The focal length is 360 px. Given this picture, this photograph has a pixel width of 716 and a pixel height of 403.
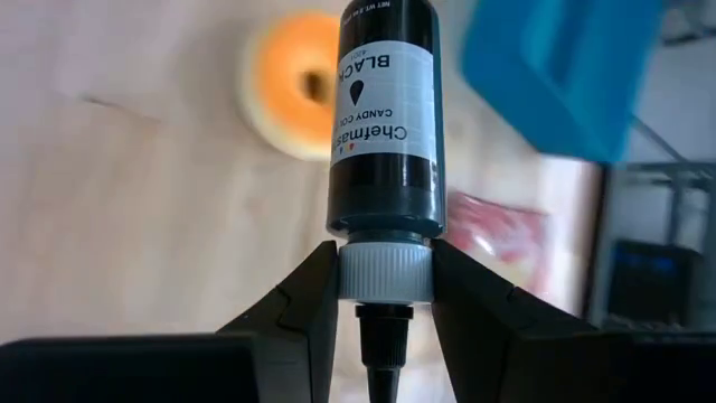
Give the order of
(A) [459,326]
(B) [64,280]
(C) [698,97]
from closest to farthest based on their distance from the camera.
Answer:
(A) [459,326] → (B) [64,280] → (C) [698,97]

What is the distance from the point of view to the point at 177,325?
19.3 cm

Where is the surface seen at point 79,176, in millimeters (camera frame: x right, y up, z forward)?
(-127, 10, 165)

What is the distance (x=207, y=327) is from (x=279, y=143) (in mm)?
110

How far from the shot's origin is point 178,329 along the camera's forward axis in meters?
0.19

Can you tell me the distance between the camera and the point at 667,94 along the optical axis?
2.91 meters

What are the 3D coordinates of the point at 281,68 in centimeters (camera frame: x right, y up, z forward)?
(-3.9, 6.7, 18.8)

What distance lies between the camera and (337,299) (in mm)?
91

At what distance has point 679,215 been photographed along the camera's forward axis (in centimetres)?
255.1

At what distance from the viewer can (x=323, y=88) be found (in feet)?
0.69

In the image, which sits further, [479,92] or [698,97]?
[698,97]

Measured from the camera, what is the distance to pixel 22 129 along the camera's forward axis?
15.3cm

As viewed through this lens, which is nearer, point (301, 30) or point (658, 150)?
point (301, 30)

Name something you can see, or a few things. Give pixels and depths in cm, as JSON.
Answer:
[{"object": "black colouring bottle", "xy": [384, 112], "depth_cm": 9.9}]

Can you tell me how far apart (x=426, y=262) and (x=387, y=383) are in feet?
0.10

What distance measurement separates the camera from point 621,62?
0.38 meters

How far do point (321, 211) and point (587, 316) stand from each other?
0.41 metres

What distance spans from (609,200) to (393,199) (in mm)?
483
